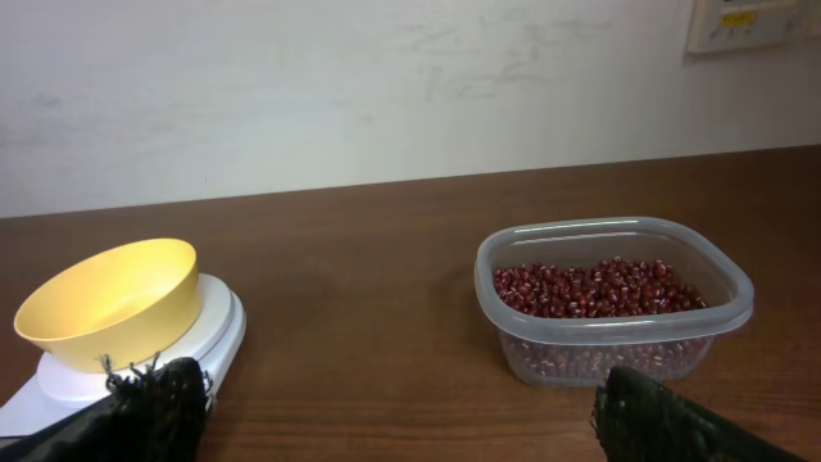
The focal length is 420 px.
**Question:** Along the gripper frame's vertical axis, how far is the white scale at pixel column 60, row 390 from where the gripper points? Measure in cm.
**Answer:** 15.0 cm down

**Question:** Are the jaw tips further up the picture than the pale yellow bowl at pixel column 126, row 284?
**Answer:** no

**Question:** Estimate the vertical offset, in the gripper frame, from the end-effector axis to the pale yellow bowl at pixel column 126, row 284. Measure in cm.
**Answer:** 12.0 cm down

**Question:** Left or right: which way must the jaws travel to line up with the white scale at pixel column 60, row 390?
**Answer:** left

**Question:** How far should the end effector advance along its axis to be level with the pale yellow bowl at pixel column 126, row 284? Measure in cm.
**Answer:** 23.3 cm

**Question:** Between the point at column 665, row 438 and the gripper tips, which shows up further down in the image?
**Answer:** the point at column 665, row 438

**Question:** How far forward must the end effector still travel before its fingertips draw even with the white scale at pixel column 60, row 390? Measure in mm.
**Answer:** 142 mm

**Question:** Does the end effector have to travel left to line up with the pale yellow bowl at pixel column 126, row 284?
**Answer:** yes

